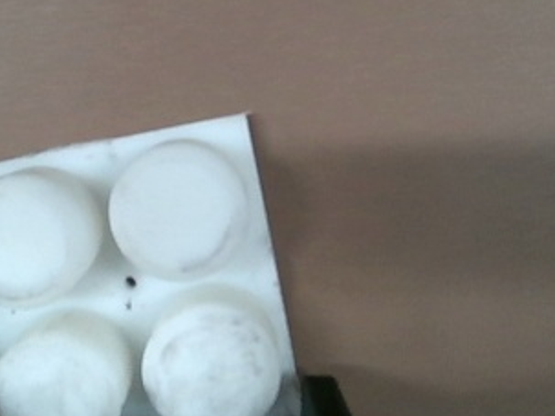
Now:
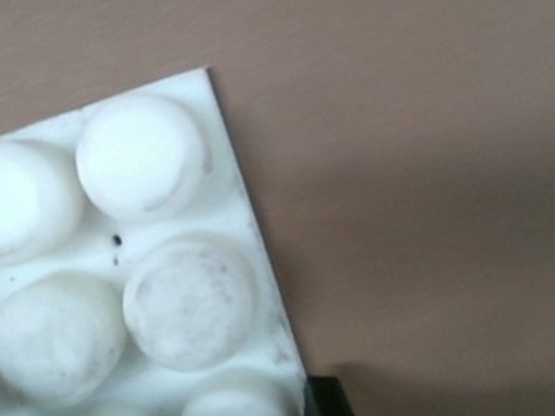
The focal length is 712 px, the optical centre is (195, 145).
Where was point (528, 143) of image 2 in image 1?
out of view
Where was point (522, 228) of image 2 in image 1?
out of view
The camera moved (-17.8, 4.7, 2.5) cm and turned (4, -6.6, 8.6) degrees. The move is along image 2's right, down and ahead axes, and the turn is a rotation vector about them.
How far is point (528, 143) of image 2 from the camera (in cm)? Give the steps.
In image 1: out of view, so can't triangulate
Depth ≈ 15.2 cm
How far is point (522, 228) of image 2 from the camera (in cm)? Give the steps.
In image 1: out of view, so can't triangulate
Depth ≈ 15.2 cm
